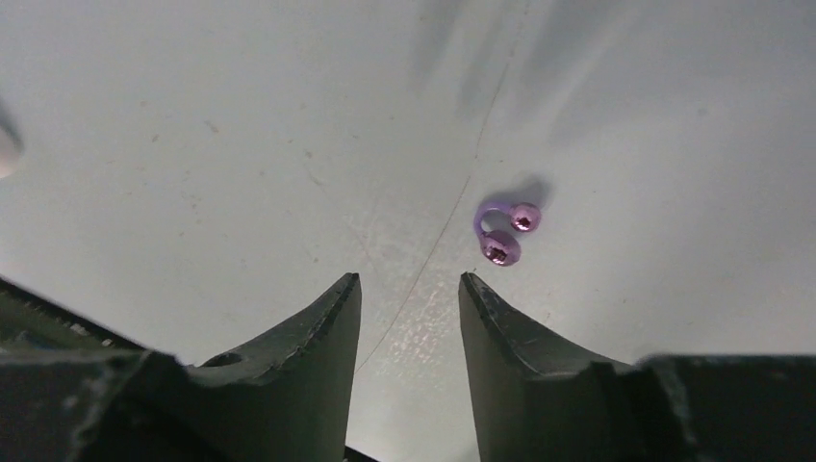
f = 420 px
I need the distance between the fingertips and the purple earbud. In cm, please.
About 5.1cm.
